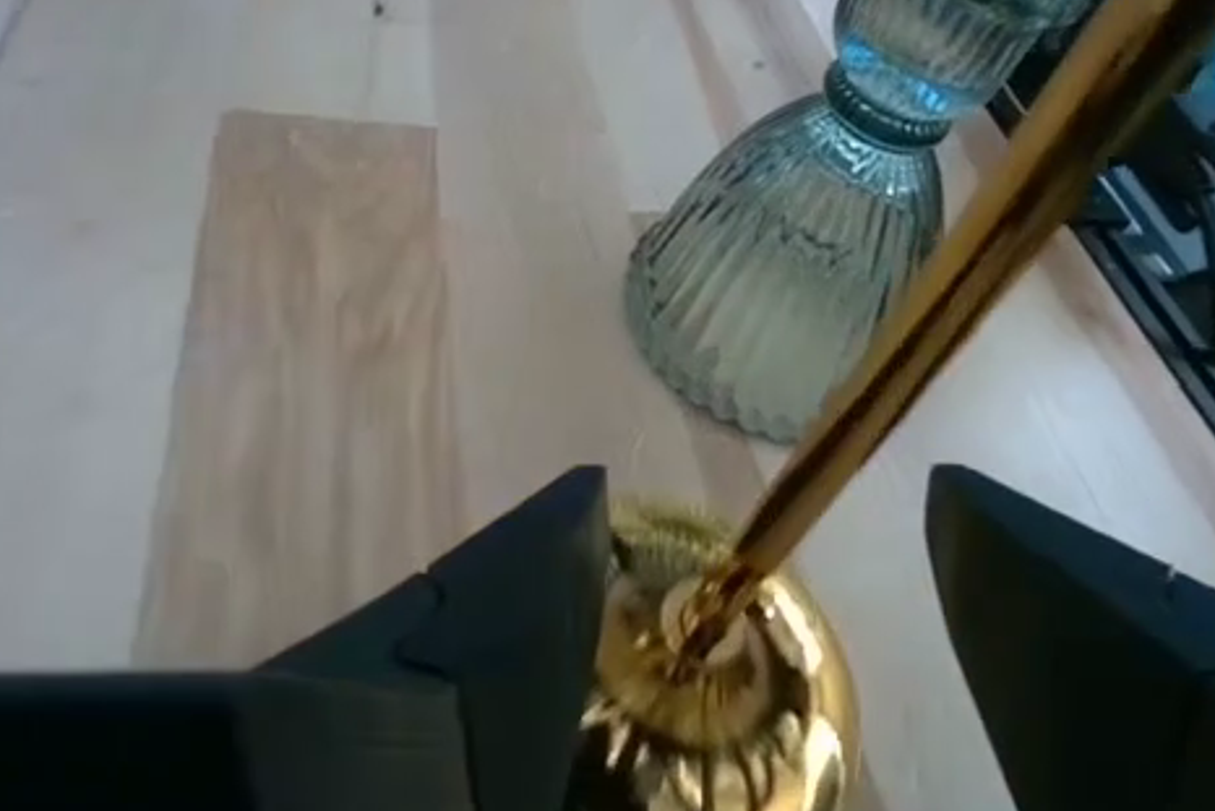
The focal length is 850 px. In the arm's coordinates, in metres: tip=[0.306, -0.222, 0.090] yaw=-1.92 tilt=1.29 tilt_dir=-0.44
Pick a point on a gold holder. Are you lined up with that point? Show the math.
Gold holder: at (723, 715)
Spot straight below the gripper: (692, 659)
Offset right in the image ≈ 0.006 m
Offset up in the image ≈ -0.006 m
Image right, in the arm's axes = (cos(yaw), sin(yaw)) = (cos(-1.92), sin(-1.92)) = (-0.342, -0.940)
Image up, in the arm's axes = (-sin(yaw), cos(yaw)) = (0.940, -0.342)
Move = offset right · image right + offset up · image up = 0.006 · (-0.342, -0.940) + (-0.006) · (0.940, -0.342) = (-0.008, -0.004) m
New position = tip + move = (0.306, -0.222) + (-0.008, -0.004) = (0.298, -0.226) m
Length of the move = √((-0.008)² + (-0.004)²) = 0.009 m
Lined up (within 0.02 m)? 0.009 < 0.02, so yes
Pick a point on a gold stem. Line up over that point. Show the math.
Gold stem: at (1174, 1)
Spot straight below the gripper: (692, 659)
Offset right in the image ≈ -0.008 m (measured in the arm's xy plane; from this camera angle, the point appears right of the landing spot)
Offset up in the image ≈ -0.031 m (measured in the arm's xy plane; from this camera angle, the point appears above the landing spot)
Image right, in the arm's axes = (cos(yaw), sin(yaw)) = (cos(-1.92), sin(-1.92)) = (-0.342, -0.940)
Image up, in the arm's axes = (-sin(yaw), cos(yaw)) = (0.940, -0.342)
Move = offset right · image right + offset up · image up = -0.008 · (-0.342, -0.940) + (-0.031) · (0.940, -0.342) = (-0.026, 0.018) m
New position = tip + move = (0.306, -0.222) + (-0.026, 0.018) = (0.280, -0.204) m
Length of the move = √((-0.026)² + 0.018²) = 0.032 m
Lined up already (within 0.02 m)? 0.032 ≥ 0.02, so no
